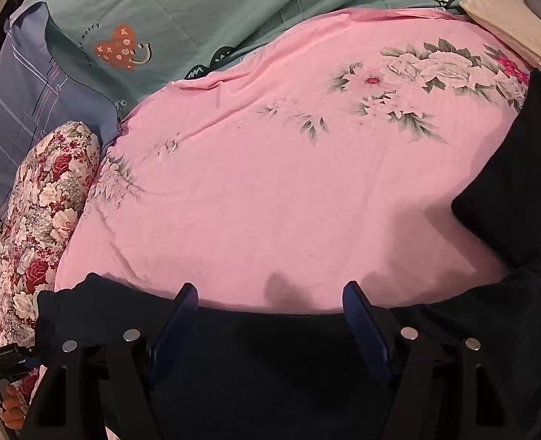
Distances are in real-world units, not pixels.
point-to-point distance pixel (317,74)–pixel (124,196)	37 centimeters
viewer distance to pixel (228,128)	31 centimeters
est. distance pixel (405,57) to pixel (322,294)	33 centimeters
more remote of pixel (317,74) and pixel (124,196)	Pixel (124,196)
nearer the camera, pixel (119,62) or pixel (405,57)	Pixel (405,57)
distance camera to pixel (168,232)	26 centimeters
distance between pixel (168,232) and pixel (228,128)	16 centimeters
